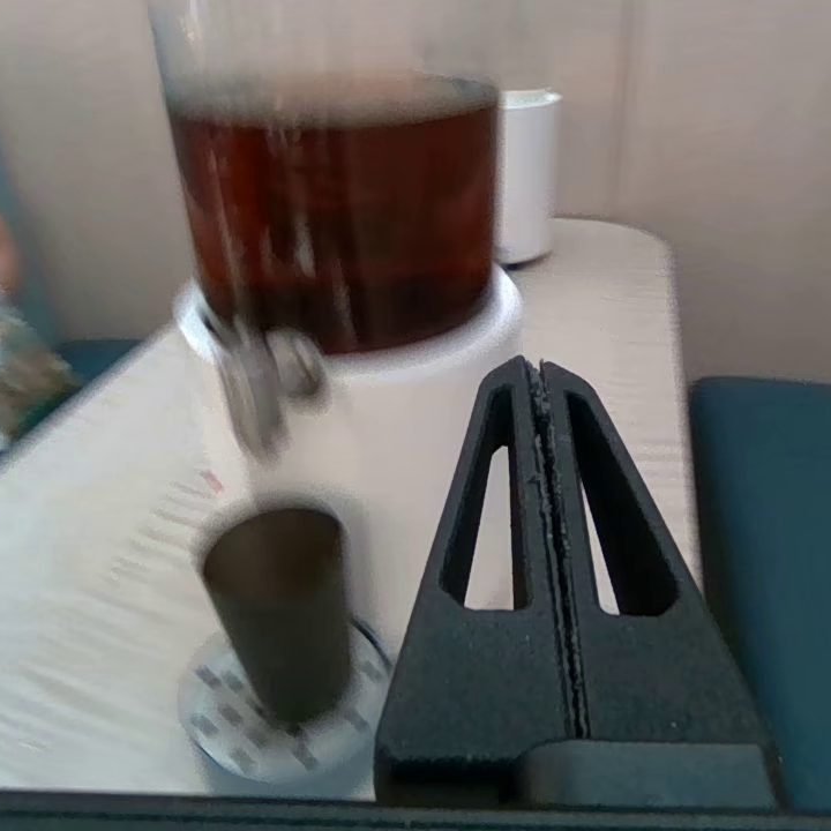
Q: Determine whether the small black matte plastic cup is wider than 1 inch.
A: yes
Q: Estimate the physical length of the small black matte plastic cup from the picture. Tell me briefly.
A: About 4.6 inches.
